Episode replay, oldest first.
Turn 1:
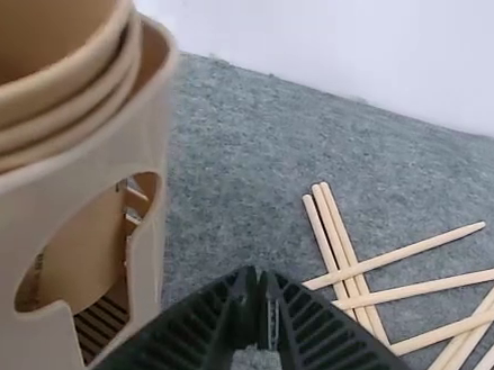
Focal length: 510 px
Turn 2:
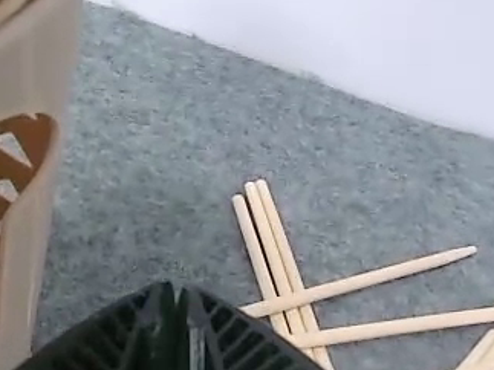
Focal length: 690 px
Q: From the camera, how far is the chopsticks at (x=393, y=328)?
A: Approximately 30.3 cm.
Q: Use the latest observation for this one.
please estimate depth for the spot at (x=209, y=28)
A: It's 42.0 cm away.
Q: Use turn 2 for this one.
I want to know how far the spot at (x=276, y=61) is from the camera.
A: Its depth is about 43.4 cm.
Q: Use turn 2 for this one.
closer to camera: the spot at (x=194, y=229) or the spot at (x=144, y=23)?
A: The spot at (x=194, y=229) is closer to the camera.
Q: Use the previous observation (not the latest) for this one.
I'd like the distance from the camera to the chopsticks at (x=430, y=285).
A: The chopsticks at (x=430, y=285) sits about 29.4 cm away.
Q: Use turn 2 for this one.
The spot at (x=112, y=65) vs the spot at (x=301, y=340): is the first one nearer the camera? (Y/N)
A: N
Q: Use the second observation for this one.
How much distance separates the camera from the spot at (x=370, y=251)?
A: Somewhere near 33.7 cm.
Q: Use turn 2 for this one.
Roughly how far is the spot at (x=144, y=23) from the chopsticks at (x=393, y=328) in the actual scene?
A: 23.2 cm or so.
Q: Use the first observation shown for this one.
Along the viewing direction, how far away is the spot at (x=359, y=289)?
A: I'd estimate 29.0 cm.
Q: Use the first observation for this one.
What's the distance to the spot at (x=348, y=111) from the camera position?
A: Looks like 40.6 cm.
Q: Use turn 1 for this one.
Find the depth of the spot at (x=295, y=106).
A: About 40.3 cm from the camera.
